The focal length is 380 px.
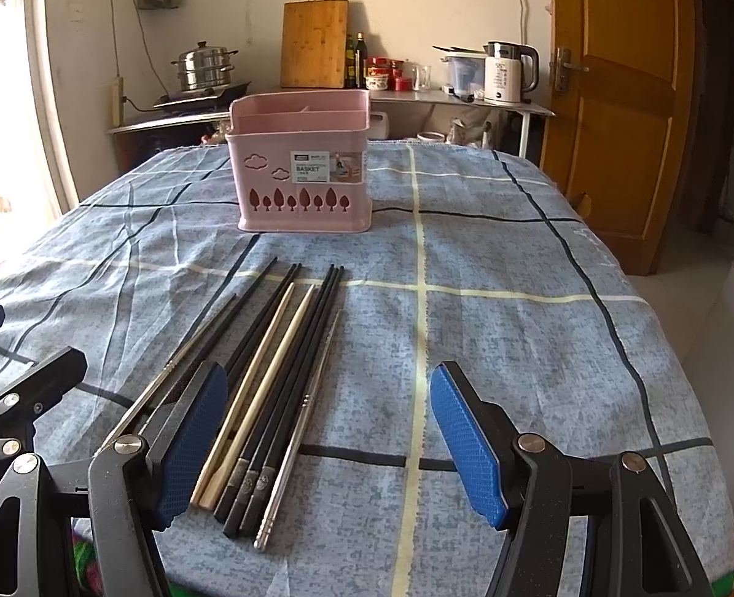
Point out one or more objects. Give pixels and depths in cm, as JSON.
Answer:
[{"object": "chopsticks", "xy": [266, 383], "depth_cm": 22.8}, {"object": "pink utensil basket", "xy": [301, 166], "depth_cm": 35.9}]

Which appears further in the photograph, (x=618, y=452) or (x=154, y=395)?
(x=154, y=395)

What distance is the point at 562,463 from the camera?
0.237 feet

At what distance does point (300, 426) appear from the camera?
0.674ft

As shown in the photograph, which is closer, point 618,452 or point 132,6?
point 618,452

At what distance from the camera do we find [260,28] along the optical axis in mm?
1424

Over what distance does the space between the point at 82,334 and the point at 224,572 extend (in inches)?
9.19

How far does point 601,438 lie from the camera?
0.615 feet

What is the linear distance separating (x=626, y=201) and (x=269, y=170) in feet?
5.589

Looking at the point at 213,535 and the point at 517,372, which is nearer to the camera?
the point at 213,535

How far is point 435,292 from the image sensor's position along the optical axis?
1.006 ft

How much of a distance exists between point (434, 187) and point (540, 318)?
28.0 centimetres

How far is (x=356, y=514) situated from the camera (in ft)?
0.538

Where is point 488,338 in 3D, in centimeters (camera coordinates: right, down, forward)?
(8.9, 3.0, 26.7)

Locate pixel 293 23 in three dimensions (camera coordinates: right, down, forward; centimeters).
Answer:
(-30.9, -126.3, 138.5)

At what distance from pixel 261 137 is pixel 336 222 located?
0.121 m

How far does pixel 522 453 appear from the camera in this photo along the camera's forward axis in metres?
0.077

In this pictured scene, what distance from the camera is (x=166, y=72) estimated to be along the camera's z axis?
1537mm
